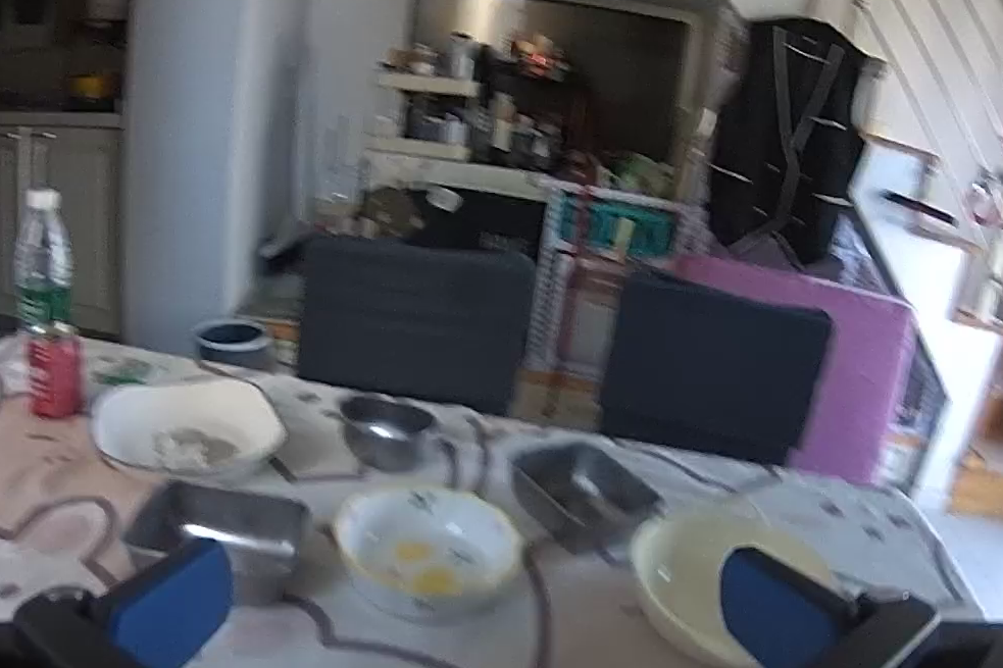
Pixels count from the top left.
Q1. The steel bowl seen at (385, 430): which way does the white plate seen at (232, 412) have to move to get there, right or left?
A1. right

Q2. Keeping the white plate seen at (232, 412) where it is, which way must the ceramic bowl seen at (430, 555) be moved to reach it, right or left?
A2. left

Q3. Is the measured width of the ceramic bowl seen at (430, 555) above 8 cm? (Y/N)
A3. Y

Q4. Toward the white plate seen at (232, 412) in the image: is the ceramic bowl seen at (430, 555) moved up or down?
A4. up

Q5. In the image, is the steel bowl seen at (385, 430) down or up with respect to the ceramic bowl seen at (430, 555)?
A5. up

